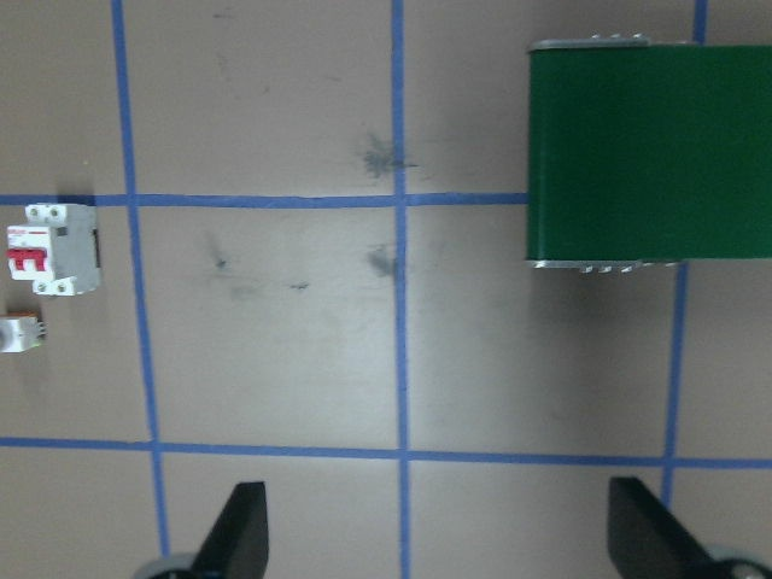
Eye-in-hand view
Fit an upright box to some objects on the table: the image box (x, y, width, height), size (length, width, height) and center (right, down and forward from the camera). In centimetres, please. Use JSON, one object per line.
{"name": "white circuit breaker", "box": [7, 204, 94, 92], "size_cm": [7.5, 4.1, 6.7], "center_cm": [-28.3, -3.4, 48.5]}

